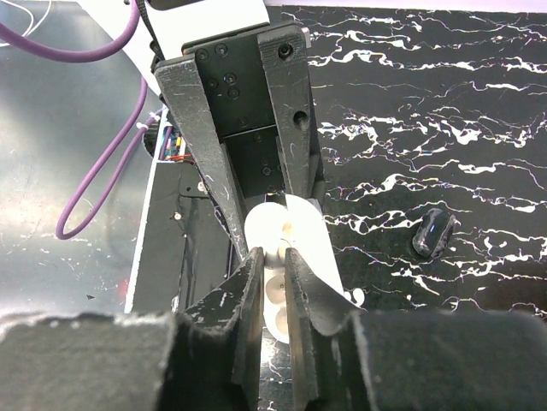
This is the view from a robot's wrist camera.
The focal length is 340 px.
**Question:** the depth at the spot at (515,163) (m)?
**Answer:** 0.478 metres

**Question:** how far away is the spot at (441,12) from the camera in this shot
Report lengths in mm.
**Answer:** 559 millimetres

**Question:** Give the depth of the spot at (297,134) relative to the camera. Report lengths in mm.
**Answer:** 169 millimetres

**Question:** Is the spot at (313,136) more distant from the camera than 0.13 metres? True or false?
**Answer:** true

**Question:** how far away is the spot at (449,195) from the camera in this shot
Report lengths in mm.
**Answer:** 468 millimetres

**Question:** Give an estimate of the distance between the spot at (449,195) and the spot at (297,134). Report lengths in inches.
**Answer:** 14.9 inches

